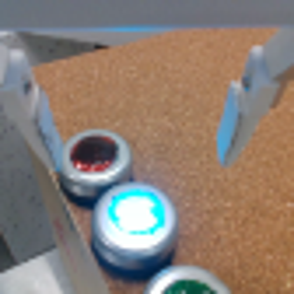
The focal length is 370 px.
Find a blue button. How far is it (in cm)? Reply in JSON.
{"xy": [134, 218], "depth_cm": 27.9}
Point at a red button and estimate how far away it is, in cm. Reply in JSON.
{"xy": [96, 162], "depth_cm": 32.3}
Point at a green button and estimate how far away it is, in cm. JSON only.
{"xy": [180, 281], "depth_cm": 25.3}
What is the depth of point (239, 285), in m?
0.289
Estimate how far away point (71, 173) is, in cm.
31.9
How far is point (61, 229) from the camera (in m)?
0.487
